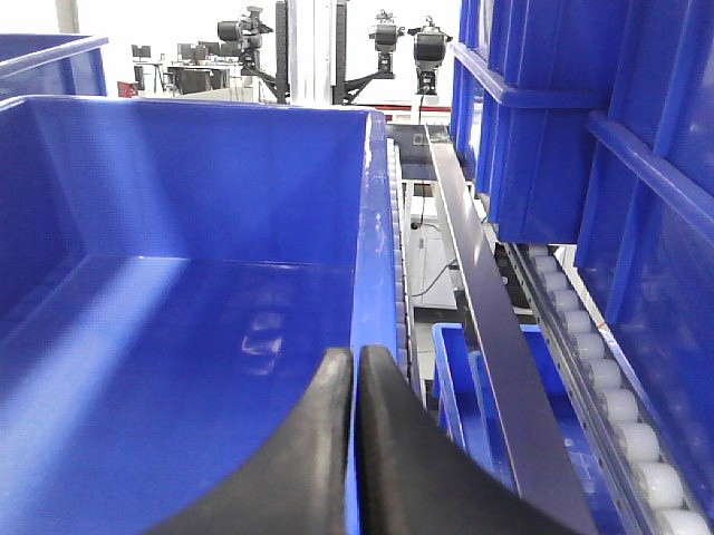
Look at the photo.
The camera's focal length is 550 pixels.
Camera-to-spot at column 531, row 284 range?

The spot at column 531, row 284 sits about 61.5 cm away.

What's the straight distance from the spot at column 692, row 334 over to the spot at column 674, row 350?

My estimate is 2.6 cm.

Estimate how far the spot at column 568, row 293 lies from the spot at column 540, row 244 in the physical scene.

I get 9.8 cm.

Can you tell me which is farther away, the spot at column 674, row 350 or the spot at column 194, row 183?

Looks like the spot at column 194, row 183.

